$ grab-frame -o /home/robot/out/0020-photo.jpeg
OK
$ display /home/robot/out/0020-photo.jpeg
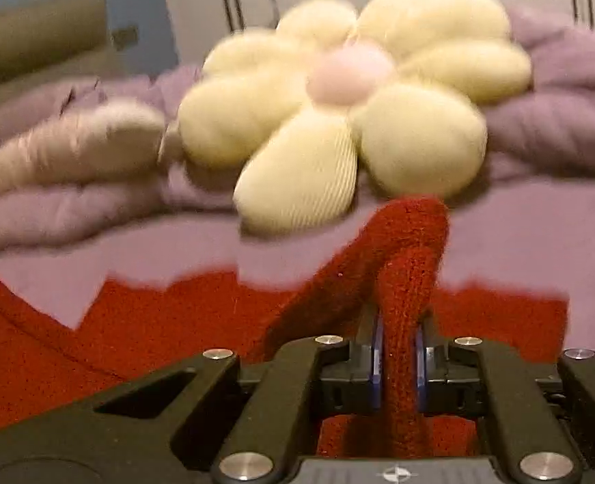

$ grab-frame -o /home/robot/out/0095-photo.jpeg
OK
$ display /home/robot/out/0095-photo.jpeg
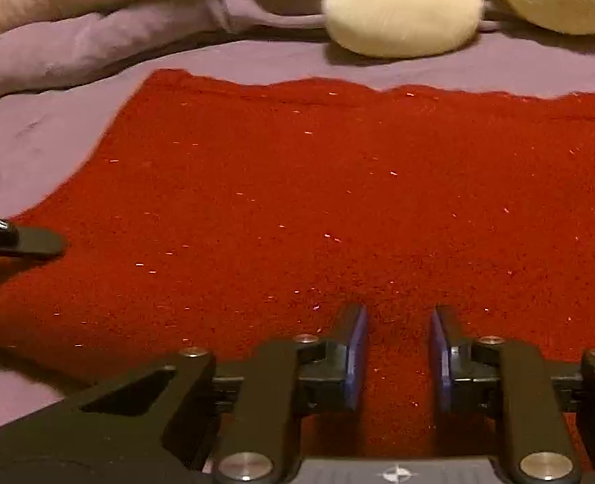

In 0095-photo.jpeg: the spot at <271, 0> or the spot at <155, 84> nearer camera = the spot at <155, 84>
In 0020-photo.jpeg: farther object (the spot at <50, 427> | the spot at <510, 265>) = the spot at <510, 265>
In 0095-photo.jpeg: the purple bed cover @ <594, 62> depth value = 39 centimeters
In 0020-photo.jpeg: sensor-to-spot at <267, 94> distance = 73 centimeters
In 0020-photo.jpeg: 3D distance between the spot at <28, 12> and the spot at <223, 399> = 196 centimeters
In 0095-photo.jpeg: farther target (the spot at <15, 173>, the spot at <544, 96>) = the spot at <15, 173>
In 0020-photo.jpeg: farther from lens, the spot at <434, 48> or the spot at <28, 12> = the spot at <28, 12>
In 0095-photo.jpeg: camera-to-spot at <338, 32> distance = 48 centimeters
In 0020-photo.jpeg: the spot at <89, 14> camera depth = 177 centimeters
